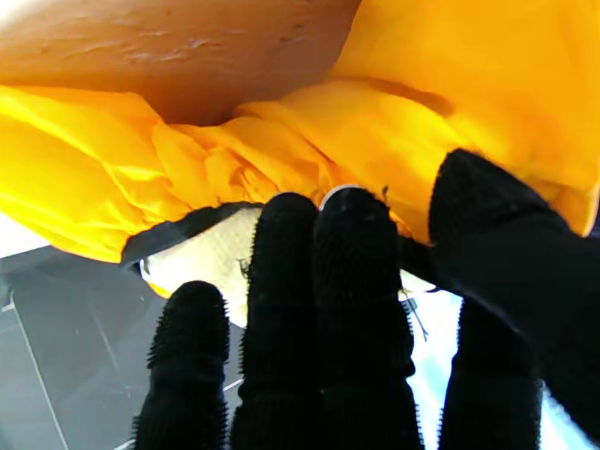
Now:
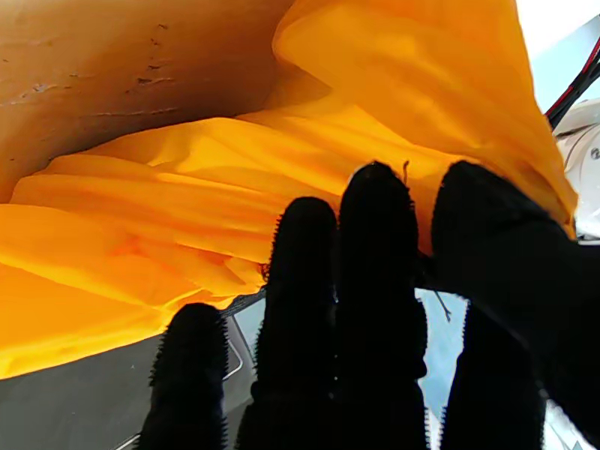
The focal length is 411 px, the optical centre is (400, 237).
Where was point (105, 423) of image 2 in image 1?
hidden
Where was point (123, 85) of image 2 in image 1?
[267, 43]
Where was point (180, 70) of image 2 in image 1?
[322, 28]
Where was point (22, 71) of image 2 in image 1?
[182, 24]
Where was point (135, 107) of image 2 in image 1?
[273, 67]
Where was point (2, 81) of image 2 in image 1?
[163, 33]
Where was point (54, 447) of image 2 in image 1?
hidden
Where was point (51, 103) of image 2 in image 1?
[201, 59]
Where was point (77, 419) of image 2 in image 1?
hidden
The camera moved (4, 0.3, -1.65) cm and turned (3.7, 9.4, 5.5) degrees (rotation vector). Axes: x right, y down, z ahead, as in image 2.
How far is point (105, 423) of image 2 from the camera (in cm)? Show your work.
Match in image 1: hidden, so can't triangulate
Depth by eye ≈ 46.1 cm
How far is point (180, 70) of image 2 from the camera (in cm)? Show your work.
Match in image 1: (322, 28)
Lens distortion: small
Corrected for the turn = (322, 28) rotated by (-3.7, -9.4, -5.5) degrees = (234, 63)
Disparity in x = 234 - 180 = 54 px
Pixels from centre = 234 - 400 = -166 px
Depth = (focal length · move right - pixels from centre · move ahead) / disparity = (411 · 4 - (-166) · (-1.65)) / 54 = (1644 - 273.9) / 54 = 1370.1 / 54 = 25.4 cm
